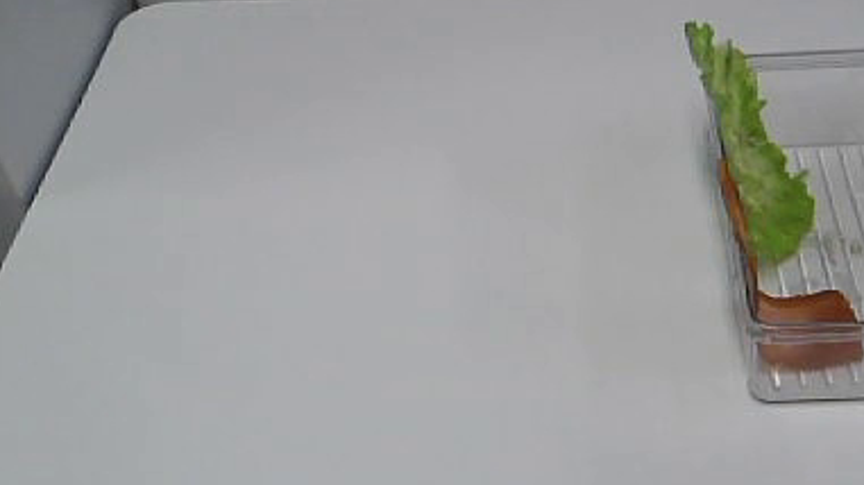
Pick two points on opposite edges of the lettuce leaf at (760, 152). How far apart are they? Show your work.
True span ≈ 10.5 cm
Edge pixels: (726, 42), (793, 254)
Apparent span = √((793 - 726)² + (254 - 42)²) = 222 px
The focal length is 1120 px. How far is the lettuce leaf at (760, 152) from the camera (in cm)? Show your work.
Distance = focal length × true span / apparent span = 1120 × 10.5 / 222 = 53.0 cm
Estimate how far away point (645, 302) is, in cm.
51.2
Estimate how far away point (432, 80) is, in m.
0.633
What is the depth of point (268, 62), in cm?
64.8
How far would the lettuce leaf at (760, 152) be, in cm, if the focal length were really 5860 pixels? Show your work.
Distance = focal length × true span / apparent span = 5860 × 10.5 / 222 = 277.2 cm
